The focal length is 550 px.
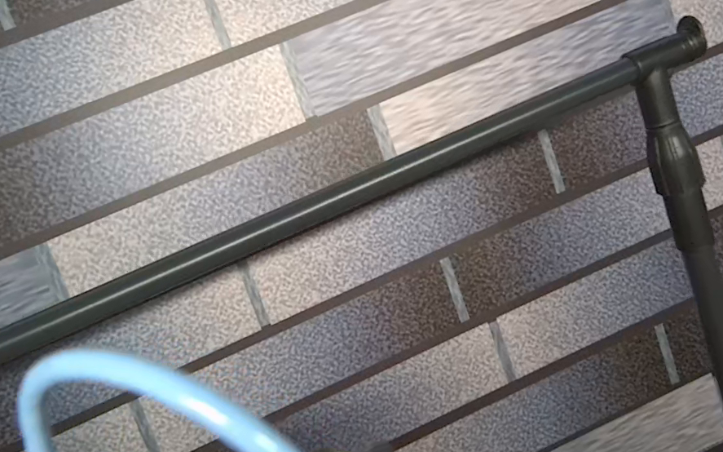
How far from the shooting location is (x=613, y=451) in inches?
27.38

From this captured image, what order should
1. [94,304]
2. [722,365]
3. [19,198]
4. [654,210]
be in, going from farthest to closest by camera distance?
[654,210] > [19,198] > [722,365] > [94,304]

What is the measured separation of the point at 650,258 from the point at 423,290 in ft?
0.897

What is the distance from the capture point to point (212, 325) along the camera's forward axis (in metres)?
0.587

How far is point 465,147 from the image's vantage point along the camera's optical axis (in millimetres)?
377

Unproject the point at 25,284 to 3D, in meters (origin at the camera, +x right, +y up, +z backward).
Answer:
(-0.332, -0.052, -0.542)

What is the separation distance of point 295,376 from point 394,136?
0.265m

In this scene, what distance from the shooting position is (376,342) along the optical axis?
0.623 meters

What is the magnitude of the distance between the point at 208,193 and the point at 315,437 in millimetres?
275

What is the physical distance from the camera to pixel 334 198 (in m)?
0.362

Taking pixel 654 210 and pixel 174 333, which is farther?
pixel 654 210

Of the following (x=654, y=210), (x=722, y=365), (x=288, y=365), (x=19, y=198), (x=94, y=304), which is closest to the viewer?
(x=94, y=304)

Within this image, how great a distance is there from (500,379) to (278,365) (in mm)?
253

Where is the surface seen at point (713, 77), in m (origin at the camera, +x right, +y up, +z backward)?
(0.405, 0.163, -0.633)

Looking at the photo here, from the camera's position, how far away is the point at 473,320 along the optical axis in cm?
64.0

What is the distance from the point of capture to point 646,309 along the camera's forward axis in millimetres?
673

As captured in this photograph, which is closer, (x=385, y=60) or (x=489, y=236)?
(x=385, y=60)

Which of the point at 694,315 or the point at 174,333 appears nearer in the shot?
the point at 174,333

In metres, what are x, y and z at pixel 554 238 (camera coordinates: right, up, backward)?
(0.219, -0.010, -0.640)

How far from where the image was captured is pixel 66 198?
0.535 metres

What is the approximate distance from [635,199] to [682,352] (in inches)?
7.34

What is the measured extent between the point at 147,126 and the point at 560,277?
18.85 inches

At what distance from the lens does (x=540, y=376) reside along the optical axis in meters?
0.664
